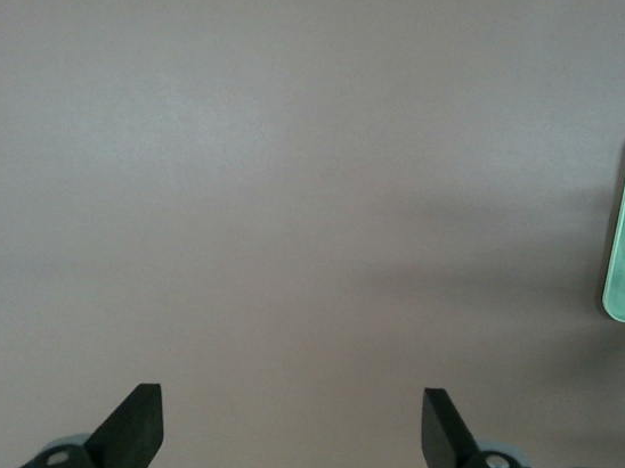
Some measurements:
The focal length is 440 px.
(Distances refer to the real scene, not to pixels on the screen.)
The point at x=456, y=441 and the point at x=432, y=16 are 56.2 cm apart.
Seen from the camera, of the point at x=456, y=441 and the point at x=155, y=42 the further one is the point at x=155, y=42.
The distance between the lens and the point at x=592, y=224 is 59.0 cm.
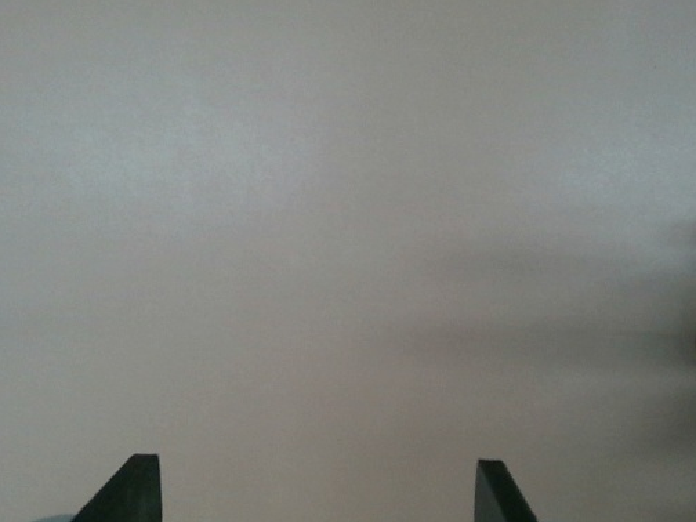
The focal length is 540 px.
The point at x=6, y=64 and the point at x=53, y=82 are 5.3 cm apart.
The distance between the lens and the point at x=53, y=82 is 59.1 cm.
